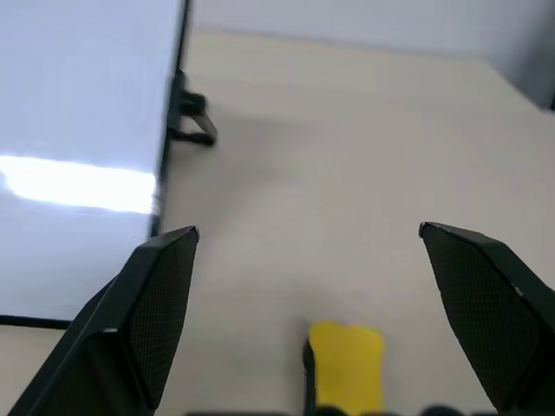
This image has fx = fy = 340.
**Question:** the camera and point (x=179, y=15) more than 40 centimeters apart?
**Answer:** Nope

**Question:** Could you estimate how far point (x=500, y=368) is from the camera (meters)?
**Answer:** About 0.069 meters

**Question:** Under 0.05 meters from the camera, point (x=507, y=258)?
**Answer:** Nope

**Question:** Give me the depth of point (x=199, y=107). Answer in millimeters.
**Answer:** About 199 millimeters

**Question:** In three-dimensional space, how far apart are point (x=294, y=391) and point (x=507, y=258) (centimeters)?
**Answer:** About 12.4 centimeters

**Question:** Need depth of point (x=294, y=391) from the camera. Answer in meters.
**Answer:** About 0.162 meters

